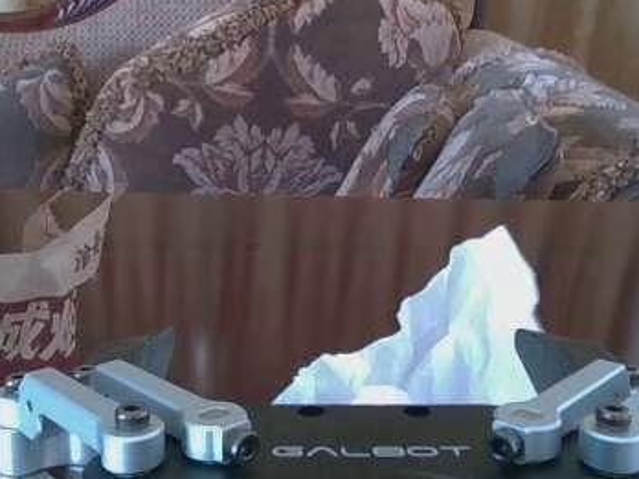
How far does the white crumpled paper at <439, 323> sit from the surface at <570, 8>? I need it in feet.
7.1 feet
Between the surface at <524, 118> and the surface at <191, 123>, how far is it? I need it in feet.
2.1 feet
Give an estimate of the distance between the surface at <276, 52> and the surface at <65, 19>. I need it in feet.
1.7 feet
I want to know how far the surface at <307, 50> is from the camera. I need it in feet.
4.3 feet
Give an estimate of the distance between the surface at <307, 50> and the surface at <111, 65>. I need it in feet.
1.4 feet
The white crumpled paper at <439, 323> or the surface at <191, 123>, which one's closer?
the white crumpled paper at <439, 323>
